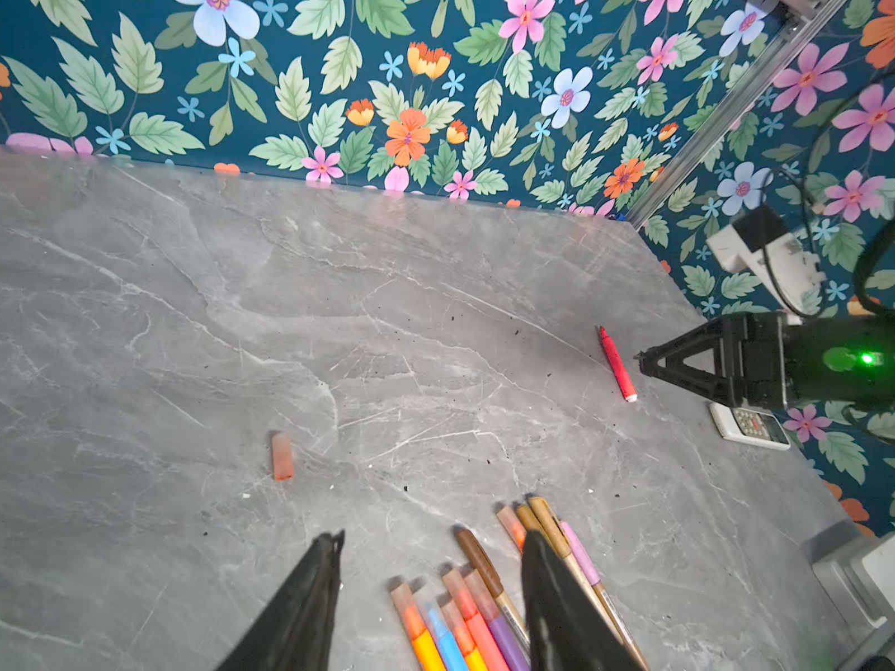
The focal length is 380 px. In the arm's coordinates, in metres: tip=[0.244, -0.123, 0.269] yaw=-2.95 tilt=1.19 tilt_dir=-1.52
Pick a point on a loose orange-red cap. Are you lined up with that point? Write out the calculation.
Loose orange-red cap: pixel (282, 455)
Where the gripper would land if lowered vertically: (323, 634)
Gap right in the picture ≈ -0.060 m
Gap up in the picture ≈ 0.117 m
Picture right, in the arm's axes = (cos(yaw), sin(yaw)) = (cos(-2.95), sin(-2.95)) = (-0.982, -0.190)
Picture up, in the arm's axes = (-sin(yaw), cos(yaw)) = (0.190, -0.982)
Move = gap right * picture right + gap up * picture up = -0.060 * (-0.982, -0.190) + 0.117 * (0.190, -0.982) = (0.081, -0.103) m
Goal = tip + move = (0.244, -0.123) + (0.081, -0.103) = (0.325, -0.226) m
Length of the move = sqrt(0.081^2 + (-0.103)^2) = 0.131 m
Lined up (within 0.02 m)? 0.131 >= 0.02, so no
